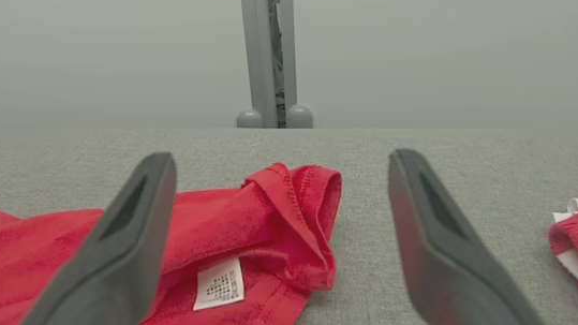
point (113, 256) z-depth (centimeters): 8
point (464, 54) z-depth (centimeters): 71
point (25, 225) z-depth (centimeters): 27
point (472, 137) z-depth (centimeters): 45
